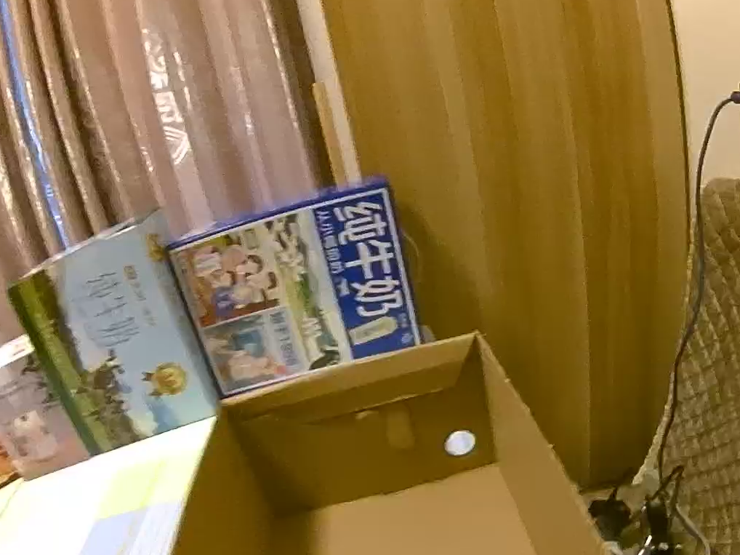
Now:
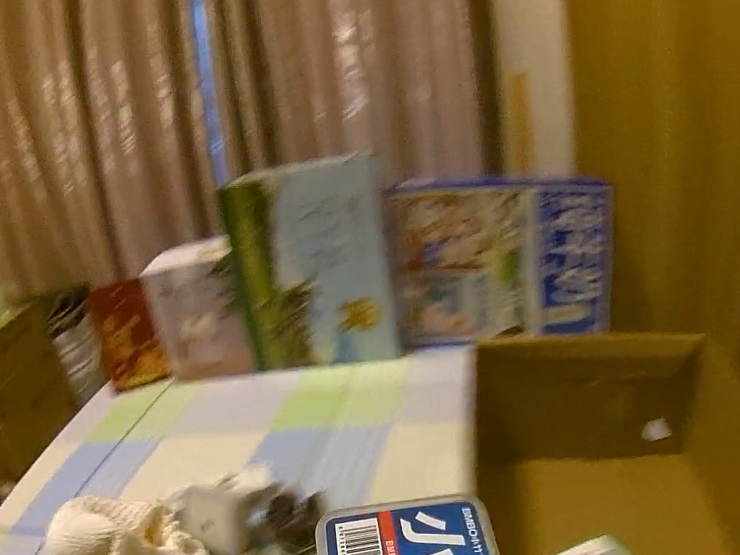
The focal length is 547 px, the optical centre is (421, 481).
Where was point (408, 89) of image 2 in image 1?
[231, 122]
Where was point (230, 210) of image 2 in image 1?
[22, 306]
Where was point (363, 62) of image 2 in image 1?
[180, 106]
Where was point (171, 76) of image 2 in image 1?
[4, 158]
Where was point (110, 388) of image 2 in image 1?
out of view
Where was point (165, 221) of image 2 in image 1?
hidden
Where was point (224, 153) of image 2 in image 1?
[65, 226]
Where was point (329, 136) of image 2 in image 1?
[161, 187]
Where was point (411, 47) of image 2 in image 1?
[228, 80]
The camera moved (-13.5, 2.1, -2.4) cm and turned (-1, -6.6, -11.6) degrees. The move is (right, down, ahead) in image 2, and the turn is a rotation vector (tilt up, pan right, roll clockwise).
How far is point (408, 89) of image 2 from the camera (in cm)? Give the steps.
In image 1: (231, 122)
Lens distortion: too large to triangulate
Estimated depth ≈ 124.1 cm
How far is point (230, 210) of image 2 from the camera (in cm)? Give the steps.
In image 1: (22, 306)
Lens distortion: too large to triangulate
Estimated depth ≈ 58.6 cm
